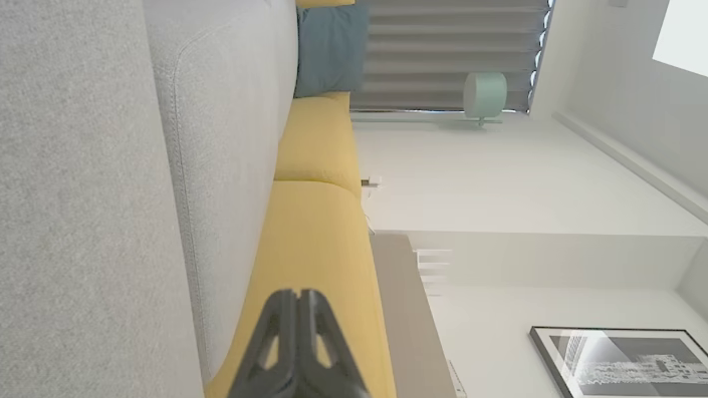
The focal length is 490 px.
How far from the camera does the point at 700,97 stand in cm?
267.8

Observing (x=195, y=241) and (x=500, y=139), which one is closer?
(x=195, y=241)

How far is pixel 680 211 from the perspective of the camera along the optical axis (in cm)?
250.9

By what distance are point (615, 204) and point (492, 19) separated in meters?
1.739

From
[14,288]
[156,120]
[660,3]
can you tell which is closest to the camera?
[14,288]

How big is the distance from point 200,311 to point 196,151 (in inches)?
9.24

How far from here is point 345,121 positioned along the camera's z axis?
2.614 meters

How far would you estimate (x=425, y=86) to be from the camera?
3879 mm

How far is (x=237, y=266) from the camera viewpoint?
0.833 metres

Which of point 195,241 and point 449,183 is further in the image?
point 449,183

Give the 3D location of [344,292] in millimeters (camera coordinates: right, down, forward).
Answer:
(-22, 221, 1152)

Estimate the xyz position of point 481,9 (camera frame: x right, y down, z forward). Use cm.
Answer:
(86.0, -129.3, 366.9)

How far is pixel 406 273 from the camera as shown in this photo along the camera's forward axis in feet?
6.095

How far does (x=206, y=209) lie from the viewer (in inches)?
26.05

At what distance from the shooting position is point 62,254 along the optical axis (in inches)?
8.62

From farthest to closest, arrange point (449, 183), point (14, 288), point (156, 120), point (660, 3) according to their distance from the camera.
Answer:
point (660, 3)
point (449, 183)
point (156, 120)
point (14, 288)

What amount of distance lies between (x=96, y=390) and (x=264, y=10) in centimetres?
132.8

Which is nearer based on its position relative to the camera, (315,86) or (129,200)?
(129,200)

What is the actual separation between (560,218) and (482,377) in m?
0.951

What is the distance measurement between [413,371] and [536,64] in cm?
306.1

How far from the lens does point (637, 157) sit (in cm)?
303.3

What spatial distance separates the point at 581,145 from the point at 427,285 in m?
1.731

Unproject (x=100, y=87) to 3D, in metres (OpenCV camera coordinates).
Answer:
(-0.144, -0.064, 0.274)
